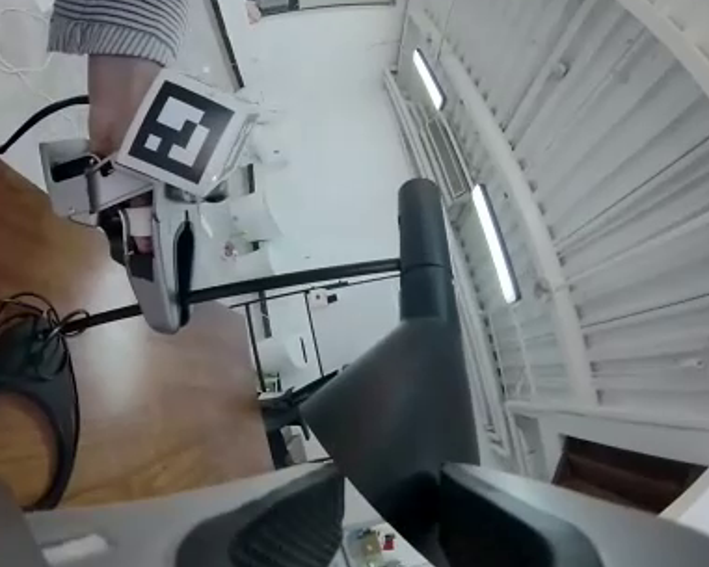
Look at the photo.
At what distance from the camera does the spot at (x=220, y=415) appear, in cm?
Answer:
62.6 cm.
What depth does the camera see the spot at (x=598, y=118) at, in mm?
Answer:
1382 mm.
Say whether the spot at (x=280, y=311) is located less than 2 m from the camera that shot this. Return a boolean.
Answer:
False
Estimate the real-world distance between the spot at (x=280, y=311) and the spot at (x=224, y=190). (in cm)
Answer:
342.1 cm.
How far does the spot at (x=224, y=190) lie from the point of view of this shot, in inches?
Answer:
9.1 in.
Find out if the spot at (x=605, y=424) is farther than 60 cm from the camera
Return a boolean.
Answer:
True
